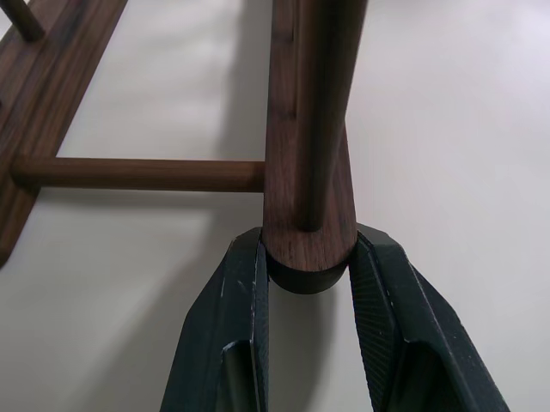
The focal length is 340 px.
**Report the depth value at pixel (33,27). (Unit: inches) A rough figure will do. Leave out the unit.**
5

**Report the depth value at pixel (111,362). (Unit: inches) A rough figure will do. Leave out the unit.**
4

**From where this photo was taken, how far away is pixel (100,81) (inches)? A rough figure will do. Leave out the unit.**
6

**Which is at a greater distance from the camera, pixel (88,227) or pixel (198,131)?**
pixel (198,131)

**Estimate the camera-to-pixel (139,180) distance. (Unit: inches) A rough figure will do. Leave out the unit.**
4

